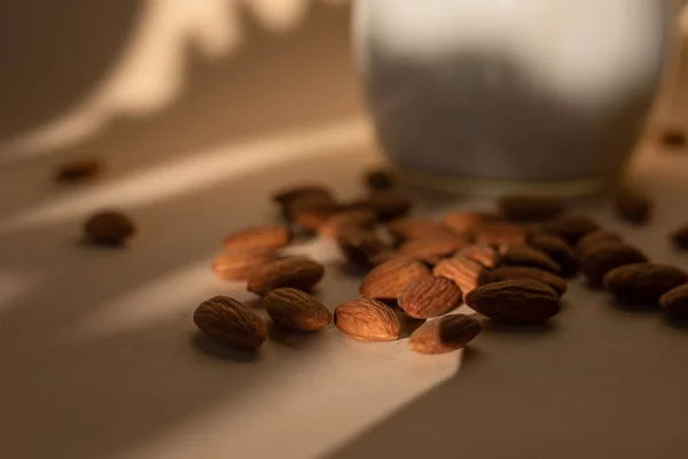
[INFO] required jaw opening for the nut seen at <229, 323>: 0.011 meters.
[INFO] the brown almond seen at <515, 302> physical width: 0.011 meters.
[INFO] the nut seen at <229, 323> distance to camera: 0.386 meters.
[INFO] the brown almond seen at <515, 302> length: 0.023 meters.
